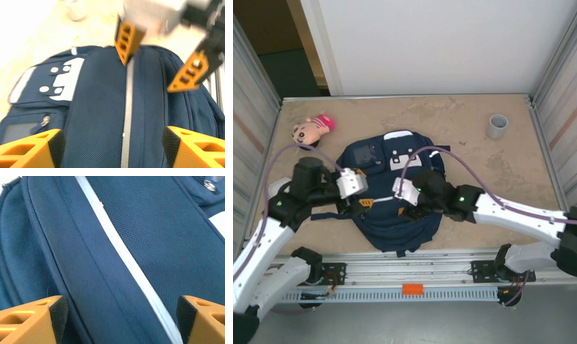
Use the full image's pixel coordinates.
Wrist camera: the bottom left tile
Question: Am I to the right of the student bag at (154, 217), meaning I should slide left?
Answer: no

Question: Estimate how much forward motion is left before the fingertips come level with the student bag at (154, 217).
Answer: It's 8.1 centimetres.

